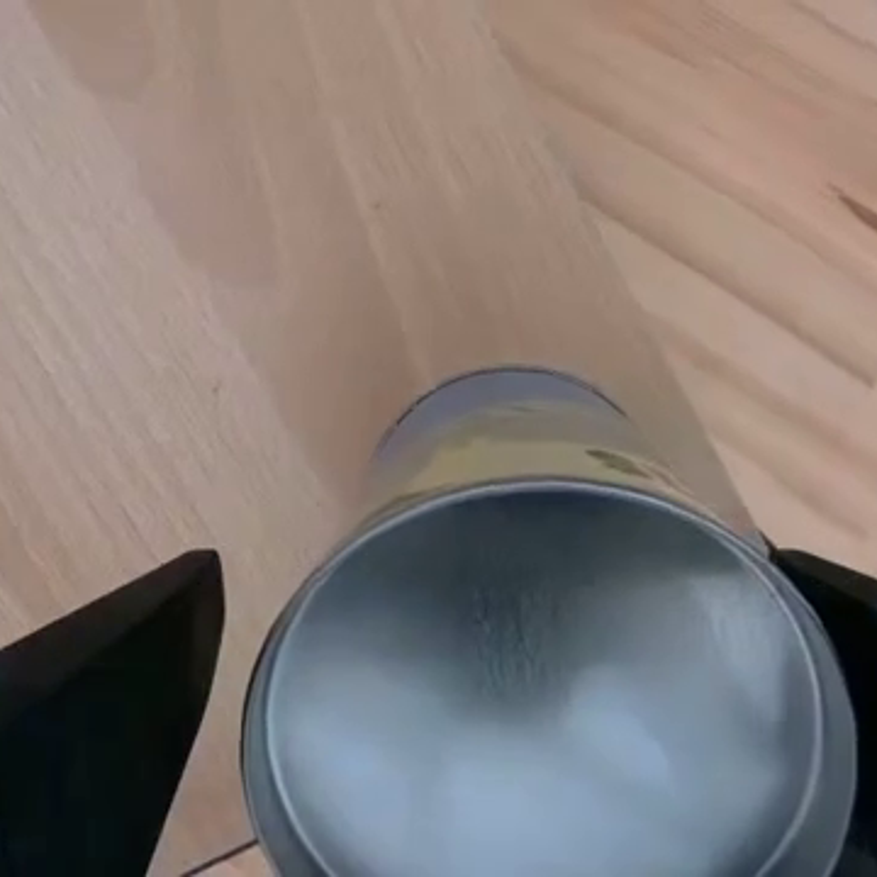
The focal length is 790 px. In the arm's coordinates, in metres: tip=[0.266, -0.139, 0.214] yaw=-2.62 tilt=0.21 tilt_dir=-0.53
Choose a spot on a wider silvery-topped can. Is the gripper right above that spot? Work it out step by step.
Wider silvery-topped can: pixel (546, 697)
Where the gripper would land: (509, 579)
Offset right in the picture: about 0.004 m
Offset up in the picture: about -0.005 m
Picture right, in the arm's axes = (cos(yaw), sin(yaw)) = (cos(-2.62), sin(-2.62)) = (-0.867, -0.498)
Picture up, in the arm's axes = (-sin(yaw), cos(yaw)) = (0.498, -0.867)
Move = offset right * picture right + offset up * picture up = 0.004 * (-0.867, -0.498) + (-0.005) * (0.498, -0.867) = (-0.006, 0.002) m
Goal = tip + move = (0.266, -0.139) + (-0.006, 0.002) = (0.260, -0.137) m
Distance to move = sqrt((-0.006)^2 + 0.002^2) = 0.006 m
Lined up (within 0.02 m)? 0.006 < 0.02, so yes
